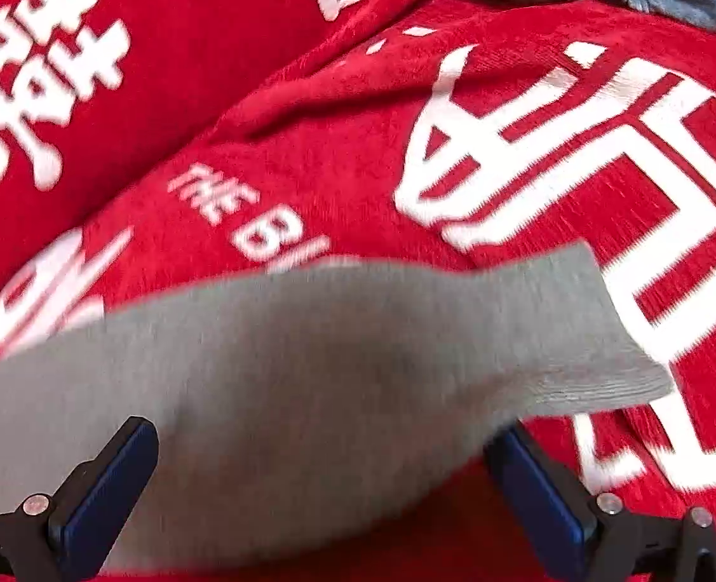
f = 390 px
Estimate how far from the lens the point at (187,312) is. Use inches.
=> Its depth is about 6.4 inches.
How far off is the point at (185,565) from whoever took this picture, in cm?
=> 10.6 centimeters, roughly.
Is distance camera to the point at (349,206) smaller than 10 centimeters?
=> nope
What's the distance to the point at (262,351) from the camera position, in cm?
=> Roughly 14.7 centimeters.
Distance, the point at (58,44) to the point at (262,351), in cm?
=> Just about 29.0 centimeters.
